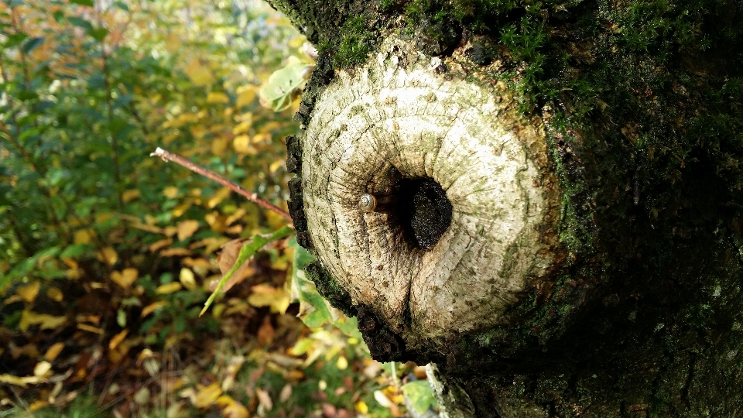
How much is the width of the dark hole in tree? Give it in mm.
That'd be about 22 mm.
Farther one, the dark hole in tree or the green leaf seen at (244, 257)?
Probably the green leaf.
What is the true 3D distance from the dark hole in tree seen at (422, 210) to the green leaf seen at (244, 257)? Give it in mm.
~105 mm
